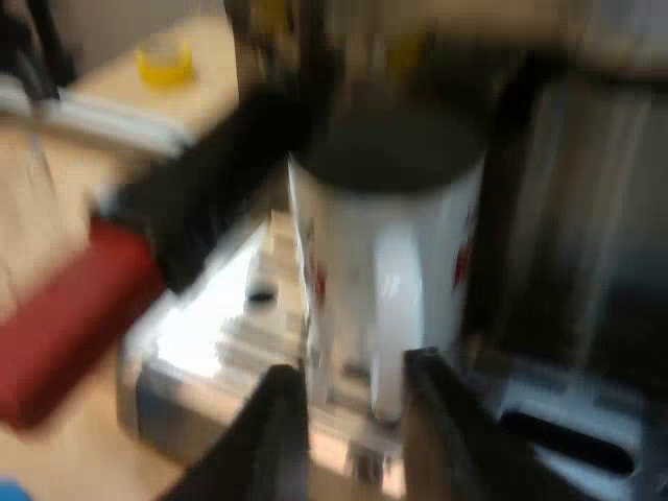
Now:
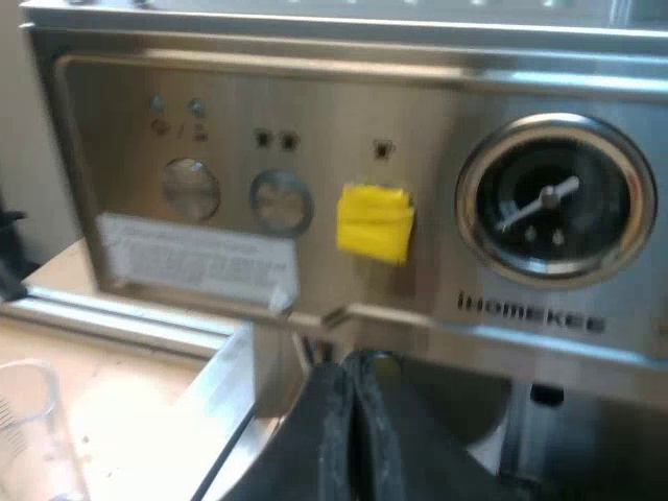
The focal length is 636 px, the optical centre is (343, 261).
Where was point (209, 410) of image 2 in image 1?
hidden
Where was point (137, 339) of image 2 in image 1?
[150, 148]
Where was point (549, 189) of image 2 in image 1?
out of view
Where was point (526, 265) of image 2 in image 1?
out of view
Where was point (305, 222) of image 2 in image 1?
out of view
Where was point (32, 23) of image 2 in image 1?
out of view
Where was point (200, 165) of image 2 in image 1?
out of view
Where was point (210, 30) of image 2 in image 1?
out of view
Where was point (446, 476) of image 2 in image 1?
on the gripper
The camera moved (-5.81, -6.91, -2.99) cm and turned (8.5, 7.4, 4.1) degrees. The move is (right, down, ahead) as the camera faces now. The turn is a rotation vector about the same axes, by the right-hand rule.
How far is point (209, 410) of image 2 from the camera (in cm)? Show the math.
Same point in image 1: hidden, so can't triangulate
Estimated depth ≈ 42.7 cm
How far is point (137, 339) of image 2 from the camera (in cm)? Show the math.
Same point in image 1: (150, 148)
Lens distortion: small
Corrected for the turn = (150, 148) rotated by (-8.5, -7.4, -4.1) degrees = (55, 258)
Shift in x = 55 − 137 = -82 px
Pixels from centre = 55 − 343 = -288 px
Depth = (focal length × move right − pixels from centre × move ahead) / shift = (636 × (-5.81) − (-288) × (-2.99)) / (-82) = (-3695.16 − 861.12) / (-82) = -4556.28 / (-82) = 55.6 cm
